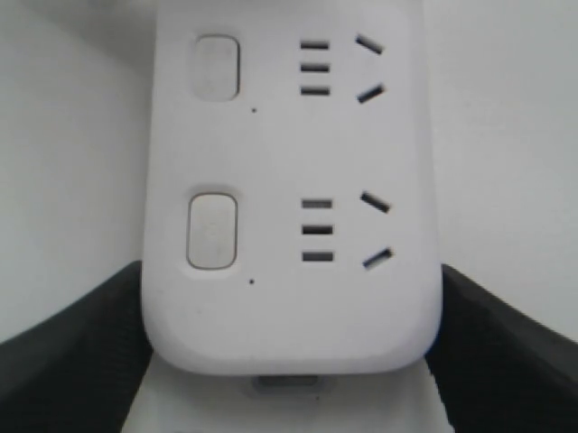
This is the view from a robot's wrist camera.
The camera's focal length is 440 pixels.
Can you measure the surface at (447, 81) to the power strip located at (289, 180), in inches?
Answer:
roughly 3.0 in
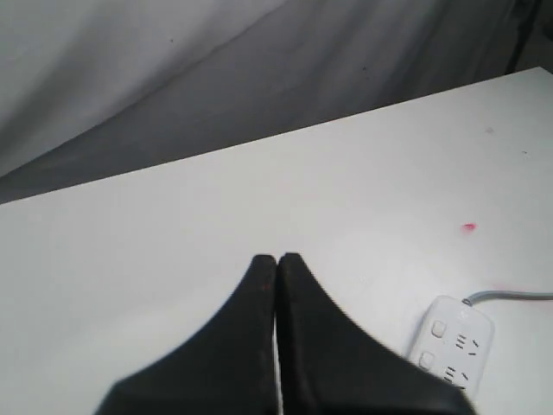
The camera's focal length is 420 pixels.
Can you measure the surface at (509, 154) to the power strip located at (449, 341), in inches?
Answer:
roughly 16.8 in
